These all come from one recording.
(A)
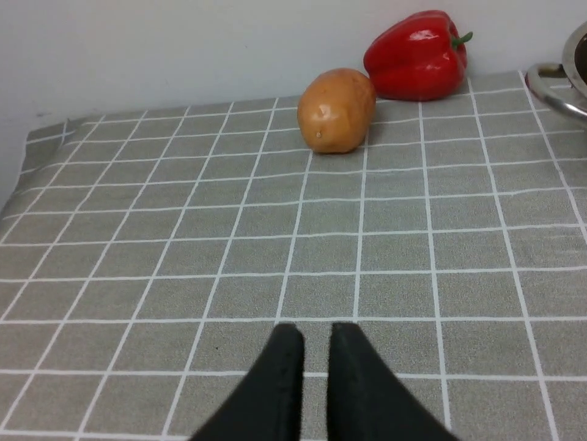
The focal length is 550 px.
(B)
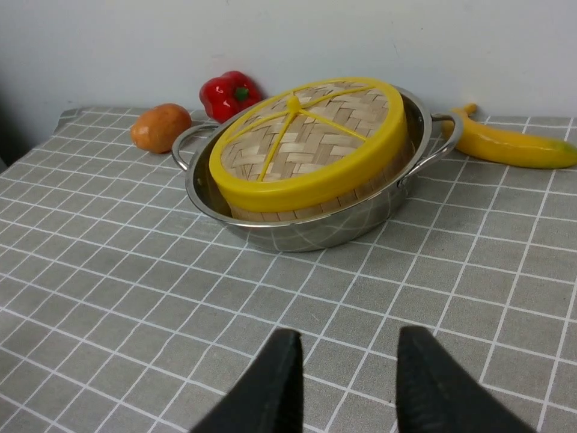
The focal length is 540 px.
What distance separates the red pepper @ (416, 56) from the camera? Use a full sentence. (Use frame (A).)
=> The depth of the red pepper @ (416, 56) is 476 mm.
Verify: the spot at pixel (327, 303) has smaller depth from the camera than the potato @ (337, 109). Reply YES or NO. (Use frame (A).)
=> YES
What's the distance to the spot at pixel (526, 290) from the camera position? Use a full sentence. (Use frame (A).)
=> The distance between the lens and the spot at pixel (526, 290) is 314 mm.
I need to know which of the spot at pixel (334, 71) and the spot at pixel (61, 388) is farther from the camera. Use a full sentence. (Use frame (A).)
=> Between the spot at pixel (61, 388) and the spot at pixel (334, 71), the one that lies farther from the camera is the spot at pixel (334, 71).
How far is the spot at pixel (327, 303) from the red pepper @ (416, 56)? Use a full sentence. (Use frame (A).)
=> The actual distance between the spot at pixel (327, 303) and the red pepper @ (416, 56) is close to 255 mm.
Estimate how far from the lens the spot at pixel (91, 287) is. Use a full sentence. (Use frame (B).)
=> The camera's distance to the spot at pixel (91, 287) comes out to 637 mm.
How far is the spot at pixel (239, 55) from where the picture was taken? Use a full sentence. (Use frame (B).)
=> From where the picture was taken, the spot at pixel (239, 55) is about 813 mm away.
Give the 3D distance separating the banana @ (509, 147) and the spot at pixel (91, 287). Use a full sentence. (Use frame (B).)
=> The spot at pixel (91, 287) lies at a distance from the banana @ (509, 147) of about 492 mm.
